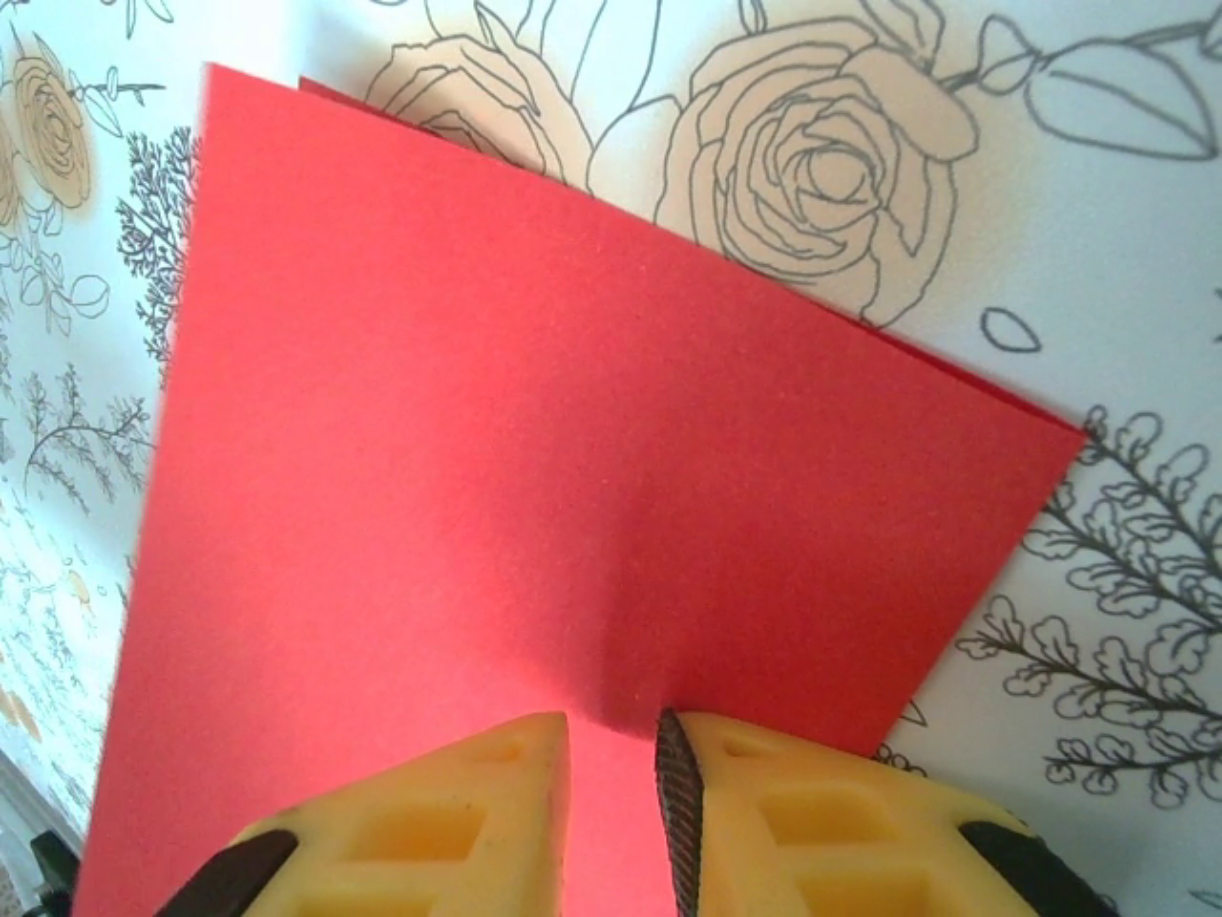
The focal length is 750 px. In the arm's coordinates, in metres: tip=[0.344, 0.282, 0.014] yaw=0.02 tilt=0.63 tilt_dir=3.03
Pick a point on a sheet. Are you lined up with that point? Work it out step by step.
Sheet: pixel (554, 421)
Where the gripper would land if lowered straight down: (626, 741)
Offset right in the picture ≈ -0.009 m
Offset up in the picture ≈ 0.041 m
Picture right, in the arm's axes = (cos(yaw), sin(yaw)) = (cos(0.02), sin(0.02)) = (1.000, 0.020)
Picture up, in the arm's axes = (-sin(yaw), cos(yaw)) = (-0.020, 1.000)
Move = offset right × picture right + offset up × picture up = -0.009 × (1.000, 0.020) + 0.041 × (-0.020, 1.000) = (-0.010, 0.041) m
New position = tip + move = (0.344, 0.282) + (-0.010, 0.041) = (0.334, 0.323) m
Length of the move = √((-0.010)² + 0.041²) = 0.042 m
Lined up (within 0.02 m)? 0.042 ≥ 0.02, so no
